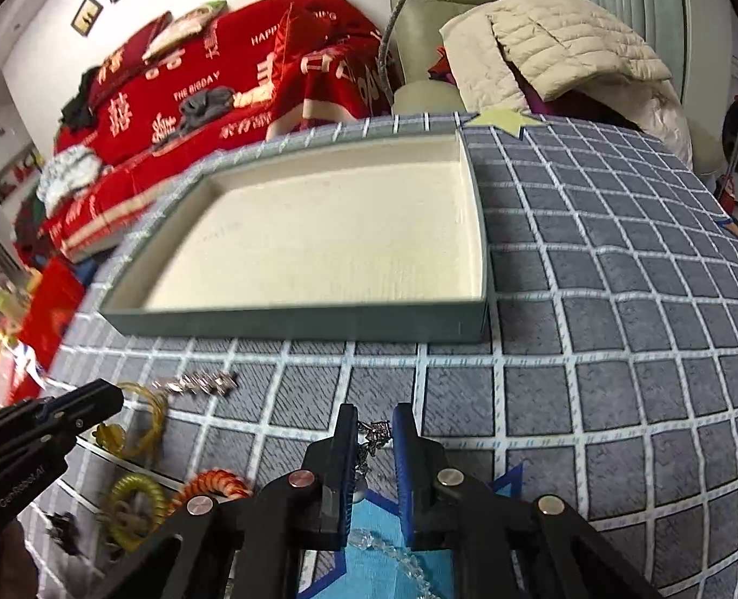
Q1. Next, the distance between point [171, 106] and point [370, 556]. Use inches.
A1. 77.9 inches.

Q2. Let me check the distance from point [116, 337] to point [139, 379]. Use inches.
A2. 2.9 inches.

Q3. how far away is point [171, 106] from the camera in this shot
Use inches.
A3. 52.0 inches.

Q4. What's the z-distance of point [346, 490] from the camera in inches?
A4. 2.7 inches.

Q5. Say the depth of point [503, 447]. Use inches.
A5. 5.0 inches.

